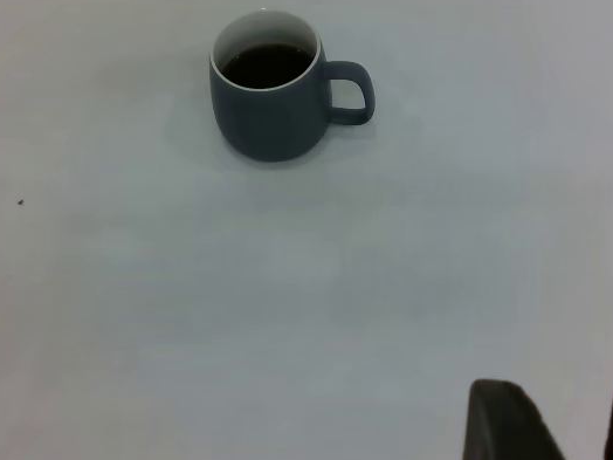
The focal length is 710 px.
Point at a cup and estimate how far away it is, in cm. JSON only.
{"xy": [269, 112], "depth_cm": 50.2}
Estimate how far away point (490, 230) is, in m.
0.518
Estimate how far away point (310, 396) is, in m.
0.466
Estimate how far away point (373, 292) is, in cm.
50.0
